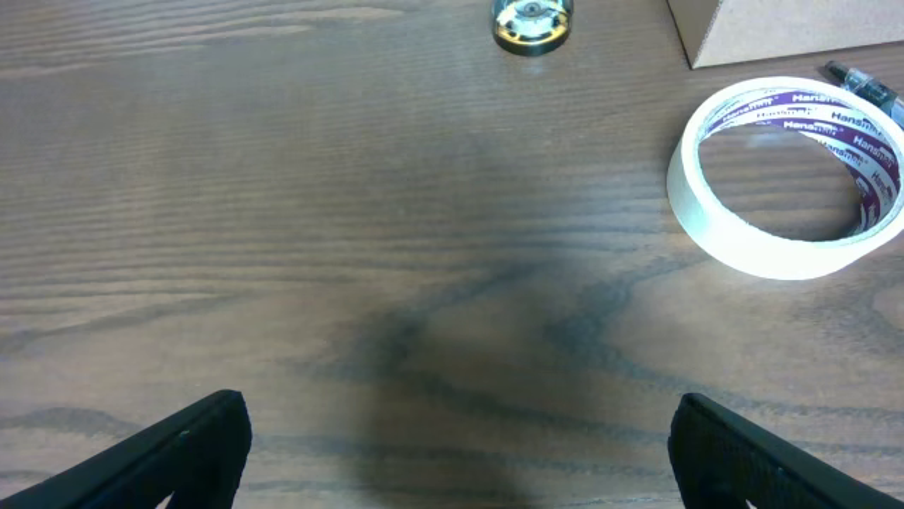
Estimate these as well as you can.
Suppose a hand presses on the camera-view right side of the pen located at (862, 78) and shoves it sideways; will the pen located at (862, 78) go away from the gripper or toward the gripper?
toward the gripper
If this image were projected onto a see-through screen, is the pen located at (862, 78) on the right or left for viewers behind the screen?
left
